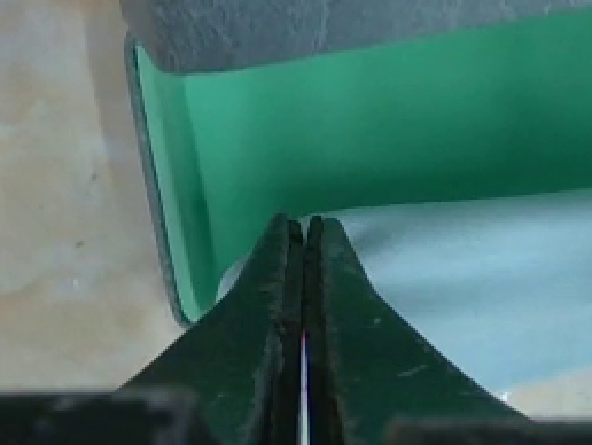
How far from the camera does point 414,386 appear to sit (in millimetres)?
83

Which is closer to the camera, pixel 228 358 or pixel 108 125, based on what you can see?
pixel 228 358

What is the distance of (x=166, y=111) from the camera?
179mm

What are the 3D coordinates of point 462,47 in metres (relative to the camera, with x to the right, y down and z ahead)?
(0.038, -0.040, 0.201)

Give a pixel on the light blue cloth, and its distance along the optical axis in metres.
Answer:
(590, 264), 0.176 metres

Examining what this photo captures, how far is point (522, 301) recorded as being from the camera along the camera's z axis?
176mm

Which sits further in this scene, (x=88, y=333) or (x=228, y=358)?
(x=88, y=333)

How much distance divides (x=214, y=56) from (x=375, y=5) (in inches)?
0.83

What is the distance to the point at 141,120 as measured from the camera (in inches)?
7.18

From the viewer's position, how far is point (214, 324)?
0.10 metres

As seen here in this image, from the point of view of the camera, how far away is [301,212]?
0.647 feet

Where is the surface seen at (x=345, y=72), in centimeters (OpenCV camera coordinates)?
(1.1, -3.3, 19.5)

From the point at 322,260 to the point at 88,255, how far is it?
0.263 ft

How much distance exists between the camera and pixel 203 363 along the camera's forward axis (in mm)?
90

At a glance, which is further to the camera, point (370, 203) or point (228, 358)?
point (370, 203)

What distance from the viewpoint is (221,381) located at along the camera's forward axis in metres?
0.09

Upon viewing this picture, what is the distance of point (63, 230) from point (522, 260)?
0.303ft

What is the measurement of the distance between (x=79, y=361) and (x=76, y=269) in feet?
0.06
